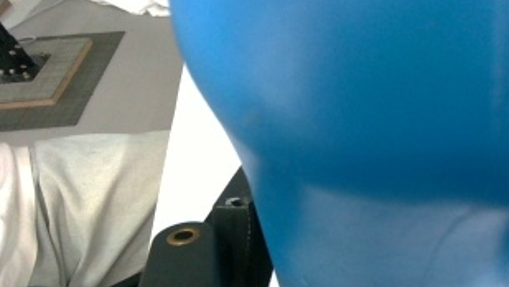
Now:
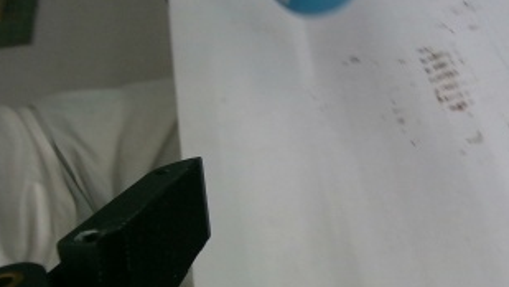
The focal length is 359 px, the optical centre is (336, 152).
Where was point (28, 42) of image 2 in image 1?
[75, 123]
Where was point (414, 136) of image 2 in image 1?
hidden
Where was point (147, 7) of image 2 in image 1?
hidden
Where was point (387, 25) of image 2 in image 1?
hidden
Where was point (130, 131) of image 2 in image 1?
[128, 176]
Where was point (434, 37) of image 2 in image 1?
hidden
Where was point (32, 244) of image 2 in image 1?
out of view
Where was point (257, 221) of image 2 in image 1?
hidden
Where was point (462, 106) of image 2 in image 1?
out of view
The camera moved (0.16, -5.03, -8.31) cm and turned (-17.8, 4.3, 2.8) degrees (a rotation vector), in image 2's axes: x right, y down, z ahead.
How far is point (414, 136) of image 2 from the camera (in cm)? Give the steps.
In image 1: hidden, so can't triangulate
Depth ≈ 29.9 cm
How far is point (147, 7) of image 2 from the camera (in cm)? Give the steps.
In image 1: hidden, so can't triangulate
Depth ≈ 115.2 cm
